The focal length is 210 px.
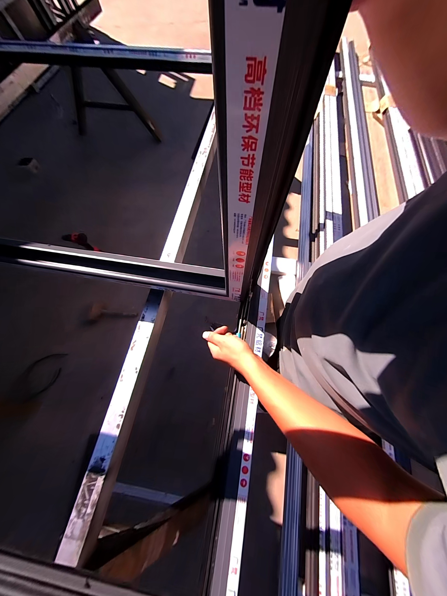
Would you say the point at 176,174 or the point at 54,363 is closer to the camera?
the point at 54,363

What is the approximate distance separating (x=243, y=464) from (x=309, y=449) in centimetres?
17.8

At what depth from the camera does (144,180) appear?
7.319ft

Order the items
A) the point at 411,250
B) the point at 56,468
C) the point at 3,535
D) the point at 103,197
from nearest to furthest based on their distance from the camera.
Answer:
the point at 411,250 → the point at 3,535 → the point at 56,468 → the point at 103,197

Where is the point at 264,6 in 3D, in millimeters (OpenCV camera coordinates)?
(17, -120, 85)

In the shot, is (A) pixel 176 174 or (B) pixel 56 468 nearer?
(B) pixel 56 468

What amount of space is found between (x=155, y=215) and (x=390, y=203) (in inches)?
89.71

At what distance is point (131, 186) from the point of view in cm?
218.0

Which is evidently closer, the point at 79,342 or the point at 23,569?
the point at 23,569

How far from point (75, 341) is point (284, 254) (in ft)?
5.437

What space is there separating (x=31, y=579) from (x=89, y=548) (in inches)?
3.51

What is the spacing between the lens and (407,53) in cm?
16.3

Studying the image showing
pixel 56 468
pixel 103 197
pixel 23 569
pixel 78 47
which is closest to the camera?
pixel 23 569

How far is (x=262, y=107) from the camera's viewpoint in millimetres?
118

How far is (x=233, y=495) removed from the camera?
39.7 cm

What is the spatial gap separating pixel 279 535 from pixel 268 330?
3.426 feet

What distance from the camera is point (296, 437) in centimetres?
31.0

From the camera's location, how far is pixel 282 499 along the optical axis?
1.108m

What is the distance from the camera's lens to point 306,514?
1072mm

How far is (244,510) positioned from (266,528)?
0.986 m

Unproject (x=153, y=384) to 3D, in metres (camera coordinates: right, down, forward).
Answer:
(-0.457, 0.560, 1.347)

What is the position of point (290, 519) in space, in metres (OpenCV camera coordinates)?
(0.352, 1.165, 1.091)

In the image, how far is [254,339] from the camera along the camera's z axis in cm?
50.2
